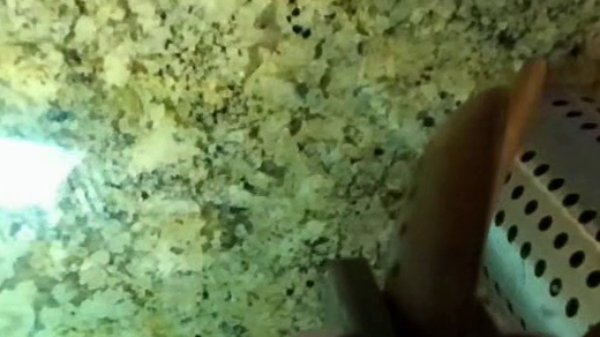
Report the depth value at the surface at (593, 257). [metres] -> Around 0.355 m.
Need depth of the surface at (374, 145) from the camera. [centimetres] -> It's about 47.4 cm away.
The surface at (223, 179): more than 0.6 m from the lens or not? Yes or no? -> No.
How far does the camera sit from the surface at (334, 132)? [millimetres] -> Close to 466 mm.
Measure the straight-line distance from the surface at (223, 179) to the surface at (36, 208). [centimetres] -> It comes to 10.3 cm.
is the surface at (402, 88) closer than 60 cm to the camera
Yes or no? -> Yes.
